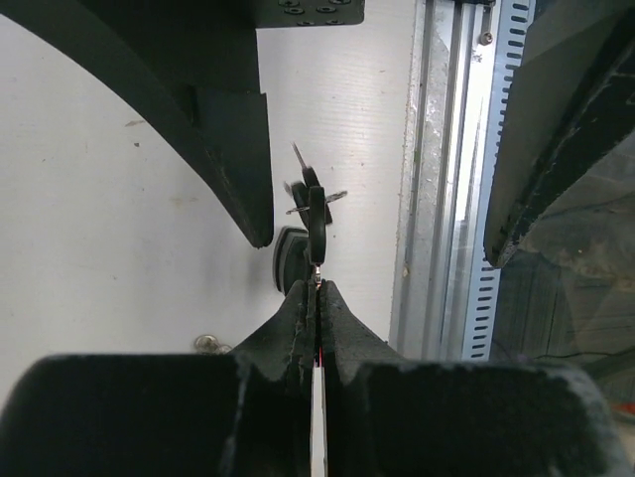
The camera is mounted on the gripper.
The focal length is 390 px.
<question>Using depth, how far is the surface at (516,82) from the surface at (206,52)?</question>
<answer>90 mm</answer>
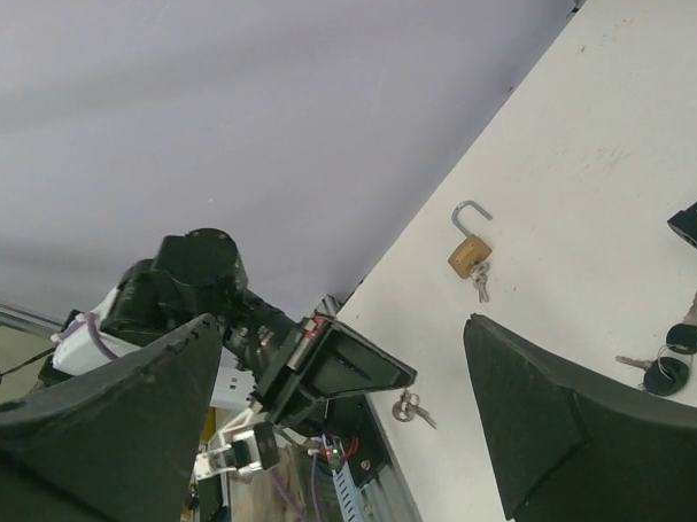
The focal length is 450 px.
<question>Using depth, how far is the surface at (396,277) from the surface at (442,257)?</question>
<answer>105 mm</answer>
